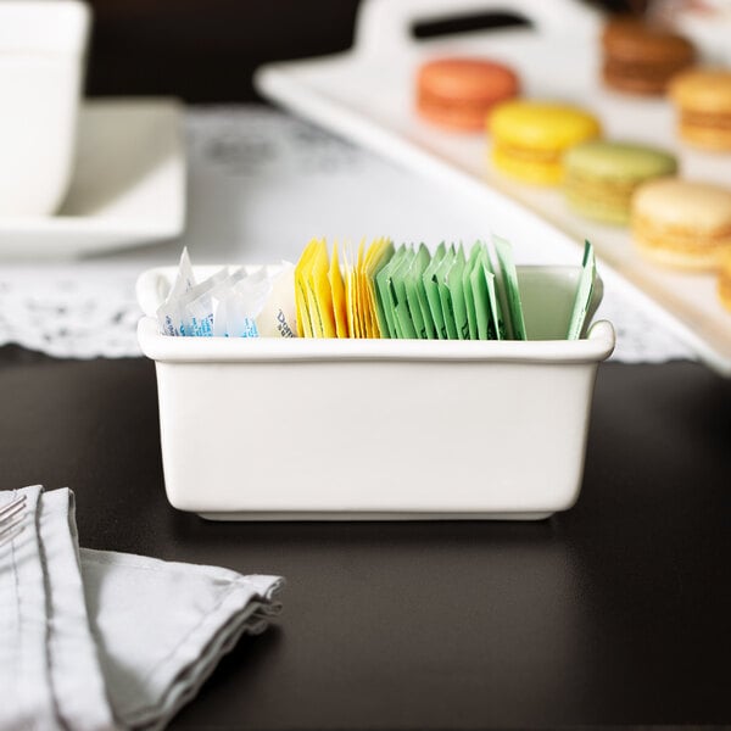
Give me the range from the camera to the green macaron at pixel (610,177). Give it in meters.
0.779 m or so.
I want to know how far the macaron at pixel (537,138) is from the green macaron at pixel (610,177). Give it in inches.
About 2.2 in apart.
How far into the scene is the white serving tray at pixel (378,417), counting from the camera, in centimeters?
Maybe 56.3 cm.
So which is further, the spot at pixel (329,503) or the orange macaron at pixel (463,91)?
The orange macaron at pixel (463,91), by depth.
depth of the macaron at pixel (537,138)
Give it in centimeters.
Maybe 82.6 cm.
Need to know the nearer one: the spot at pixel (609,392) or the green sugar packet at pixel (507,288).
The green sugar packet at pixel (507,288) is nearer.
